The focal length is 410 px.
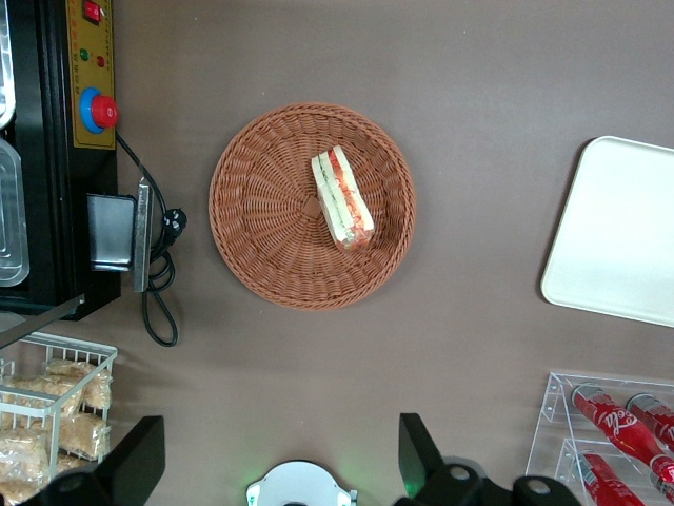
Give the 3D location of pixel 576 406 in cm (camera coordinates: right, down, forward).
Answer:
(40.0, 25.0, 68.5)

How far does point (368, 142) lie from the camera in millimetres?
567

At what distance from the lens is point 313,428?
0.711 m

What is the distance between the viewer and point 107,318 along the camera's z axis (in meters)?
0.670

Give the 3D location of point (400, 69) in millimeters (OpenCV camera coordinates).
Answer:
(87, -270, 582)

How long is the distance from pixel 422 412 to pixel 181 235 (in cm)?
49.7

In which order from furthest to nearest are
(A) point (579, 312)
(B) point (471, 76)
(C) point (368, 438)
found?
(C) point (368, 438) > (A) point (579, 312) > (B) point (471, 76)

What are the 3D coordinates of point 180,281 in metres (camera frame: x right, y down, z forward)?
(-0.255, 0.038, 0.654)

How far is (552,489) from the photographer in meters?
0.095

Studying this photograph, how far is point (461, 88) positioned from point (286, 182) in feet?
0.943

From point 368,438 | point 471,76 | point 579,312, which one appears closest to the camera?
point 471,76

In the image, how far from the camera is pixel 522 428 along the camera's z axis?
2.319 ft

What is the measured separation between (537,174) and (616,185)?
0.396 feet

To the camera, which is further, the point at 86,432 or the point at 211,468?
the point at 211,468

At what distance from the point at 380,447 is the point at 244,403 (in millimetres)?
250

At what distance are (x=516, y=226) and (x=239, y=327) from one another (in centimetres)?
46.9

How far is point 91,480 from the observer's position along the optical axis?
0.104m

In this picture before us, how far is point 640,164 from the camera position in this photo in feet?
1.989

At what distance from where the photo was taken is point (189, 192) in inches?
24.47

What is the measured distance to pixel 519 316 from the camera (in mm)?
663

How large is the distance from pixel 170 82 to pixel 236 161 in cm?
15.6

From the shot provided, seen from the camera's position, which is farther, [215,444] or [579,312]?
[215,444]

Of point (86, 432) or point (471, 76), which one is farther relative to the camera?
point (86, 432)
